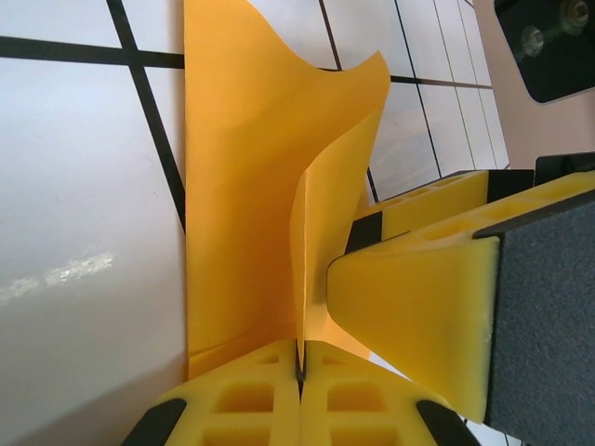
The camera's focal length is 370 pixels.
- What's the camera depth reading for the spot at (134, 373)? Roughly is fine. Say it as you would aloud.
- Eight centimetres.
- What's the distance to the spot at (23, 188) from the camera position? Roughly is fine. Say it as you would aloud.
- Seven centimetres.
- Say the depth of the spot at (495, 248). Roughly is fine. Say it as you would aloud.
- Six centimetres.
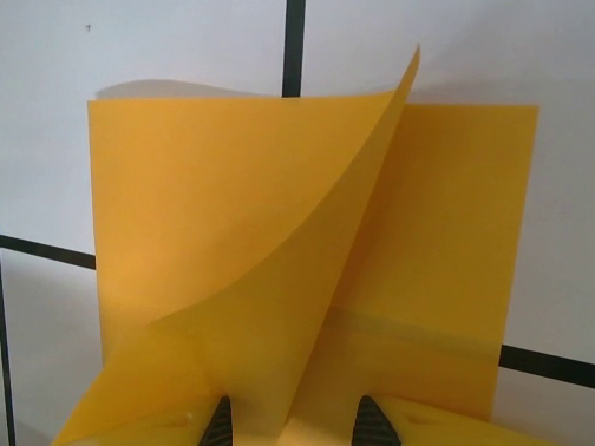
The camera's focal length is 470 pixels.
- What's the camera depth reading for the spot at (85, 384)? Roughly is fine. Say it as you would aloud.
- Thirteen centimetres.
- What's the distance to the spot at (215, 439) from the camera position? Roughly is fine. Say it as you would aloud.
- Eight centimetres.
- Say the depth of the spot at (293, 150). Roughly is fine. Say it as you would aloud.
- Nine centimetres.
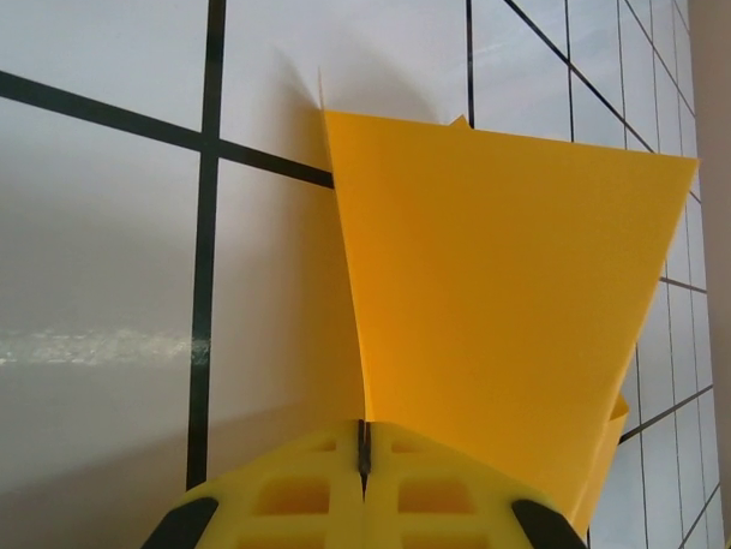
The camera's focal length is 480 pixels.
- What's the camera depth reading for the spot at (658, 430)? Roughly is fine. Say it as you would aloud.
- Thirty-three centimetres.
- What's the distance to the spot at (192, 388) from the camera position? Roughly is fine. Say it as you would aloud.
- Nine centimetres.
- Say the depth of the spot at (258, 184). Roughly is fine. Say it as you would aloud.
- Ten centimetres.
